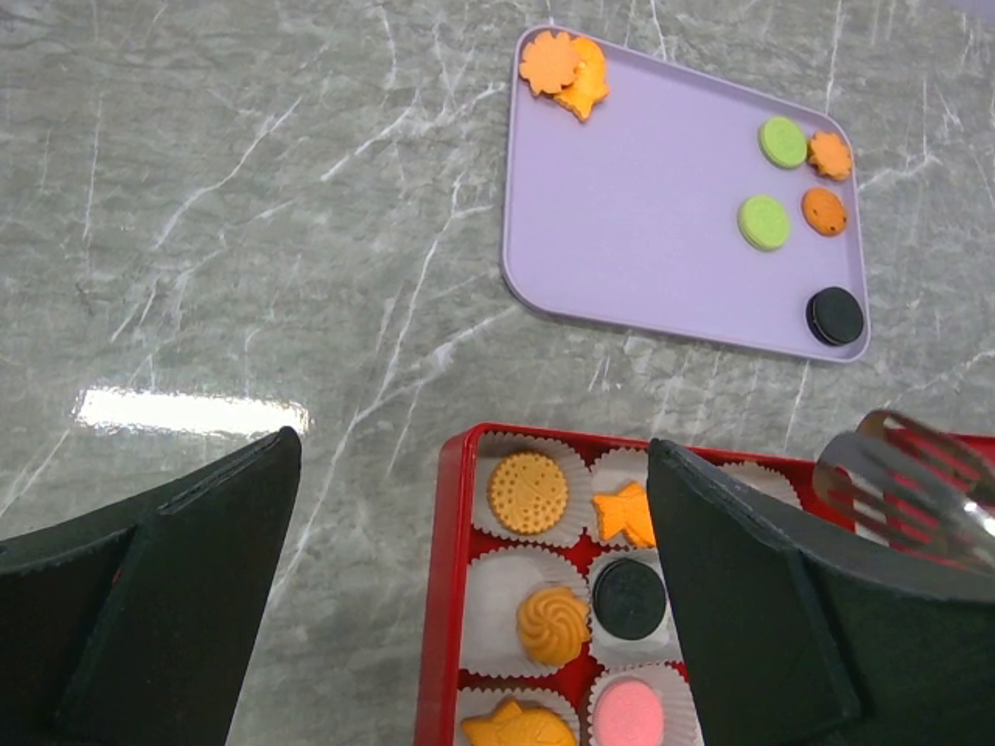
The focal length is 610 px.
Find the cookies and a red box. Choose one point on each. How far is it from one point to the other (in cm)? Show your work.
Cookies: pixel (529, 491), depth: about 35.6 cm
Red box: pixel (446, 591), depth: about 30.1 cm
Gap in the image plane: about 5.9 cm
Depth gap = 35.6 - 30.1 = 5.5 cm
Straight-line distance = sqrt(gap in the image plane^2 + depth gap^2) = sqrt(5.9^2 + 5.5^2) = 8.1 cm
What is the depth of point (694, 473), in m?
0.117
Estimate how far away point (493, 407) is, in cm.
37.7
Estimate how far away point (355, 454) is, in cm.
34.5
